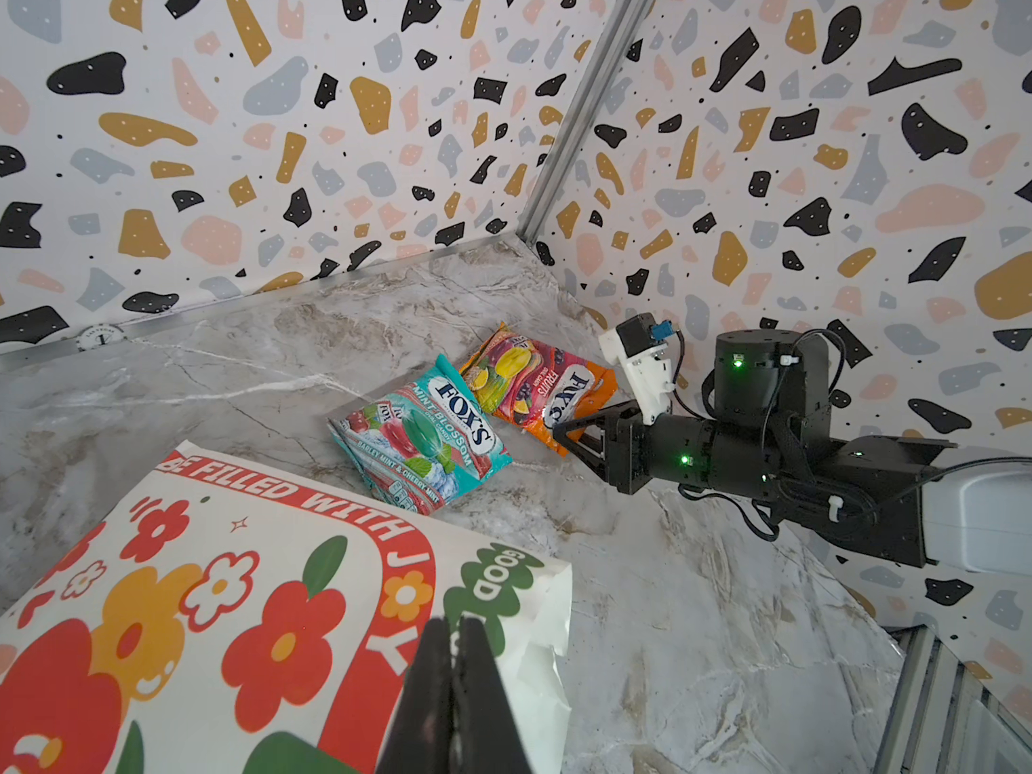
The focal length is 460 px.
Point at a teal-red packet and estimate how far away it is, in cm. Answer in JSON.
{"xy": [421, 441], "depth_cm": 43.4}
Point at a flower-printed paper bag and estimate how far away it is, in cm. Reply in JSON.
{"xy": [213, 642], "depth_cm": 16.4}
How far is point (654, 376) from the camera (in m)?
0.43
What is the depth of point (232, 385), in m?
0.45
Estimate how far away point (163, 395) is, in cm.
42.2
